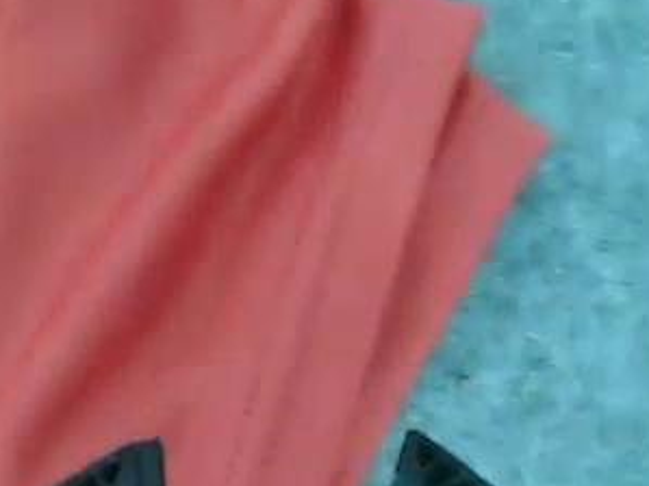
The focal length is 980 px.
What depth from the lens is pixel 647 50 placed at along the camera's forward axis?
5.90 inches

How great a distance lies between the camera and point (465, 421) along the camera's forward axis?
15.6 cm

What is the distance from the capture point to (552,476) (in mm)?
156

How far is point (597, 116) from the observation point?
0.151m

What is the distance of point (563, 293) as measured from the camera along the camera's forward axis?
15.5 cm

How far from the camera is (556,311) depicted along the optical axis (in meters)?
0.155

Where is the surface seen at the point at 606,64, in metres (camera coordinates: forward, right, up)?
(0.150, 0.040, 0.026)

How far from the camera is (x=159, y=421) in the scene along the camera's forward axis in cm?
15.1

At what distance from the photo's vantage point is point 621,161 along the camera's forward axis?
15.2cm

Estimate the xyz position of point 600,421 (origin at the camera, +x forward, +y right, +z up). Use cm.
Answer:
(15.6, 4.2, -2.7)

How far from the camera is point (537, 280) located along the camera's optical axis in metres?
0.155
